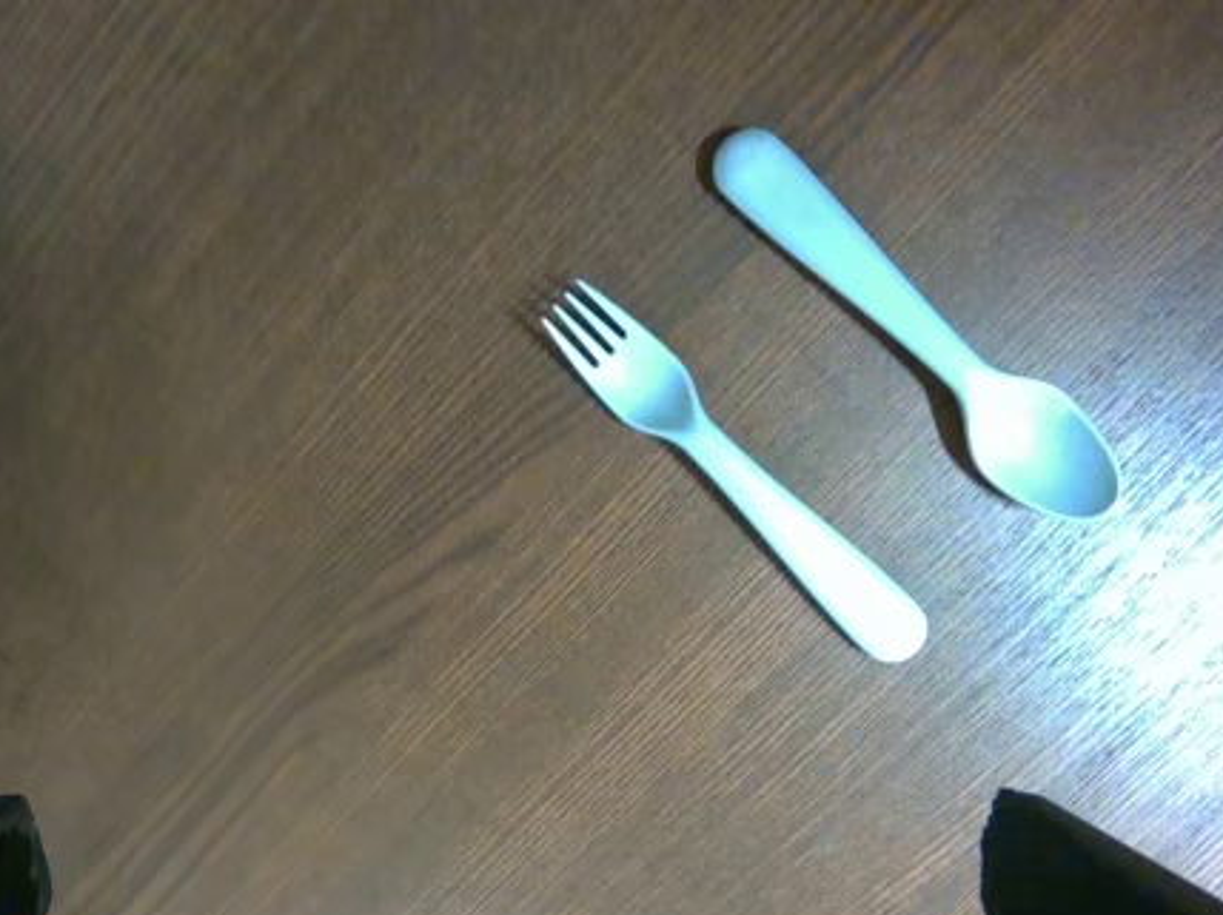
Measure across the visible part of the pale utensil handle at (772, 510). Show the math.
Physical size ≈ 10.0 cm
Edge pixels: (693, 431), (913, 651)
Apparent size = √((913 − 693)² + (651 − 431)²) = 311 px
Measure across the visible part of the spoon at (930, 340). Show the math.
Physical size ≈ 16.1 cm
Edge pixels: (728, 138), (1101, 511)
Apparent size = √((1101 − 728)² + (511 − 138)²) = 528 px
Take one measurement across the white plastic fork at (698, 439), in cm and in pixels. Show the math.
Physical size ≈ 16.1 cm
Edge pixels: (558, 299), (913, 654)
Apparent size = √((913 − 558)² + (654 − 299)²) = 502 px
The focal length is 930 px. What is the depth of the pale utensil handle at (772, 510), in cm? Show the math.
Distance = focal length × physical size ÷ apparent size = 930 × 10.0 ÷ 311 = 29.9 cm
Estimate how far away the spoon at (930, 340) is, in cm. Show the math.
Distance = focal length × physical size ÷ apparent size = 930 × 16.1 ÷ 528 = 28.4 cm
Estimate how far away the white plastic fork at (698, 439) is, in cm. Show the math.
Distance = focal length × physical size ÷ apparent size = 930 × 16.1 ÷ 502 = 29.8 cm
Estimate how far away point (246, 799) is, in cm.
33.0
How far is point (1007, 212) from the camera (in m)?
0.280
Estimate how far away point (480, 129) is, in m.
0.289
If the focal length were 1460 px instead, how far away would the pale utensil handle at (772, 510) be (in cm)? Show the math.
Distance = focal length × physical size ÷ apparent size = 1460 × 10.0 ÷ 311 = 46.9 cm
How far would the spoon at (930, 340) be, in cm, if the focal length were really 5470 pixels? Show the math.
Distance = focal length × physical size ÷ apparent size = 5470 × 16.1 ÷ 528 = 166.8 cm
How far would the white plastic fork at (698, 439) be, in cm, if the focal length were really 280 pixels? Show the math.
Distance = focal length × physical size ÷ apparent size = 280 × 16.1 ÷ 502 = 9.0 cm
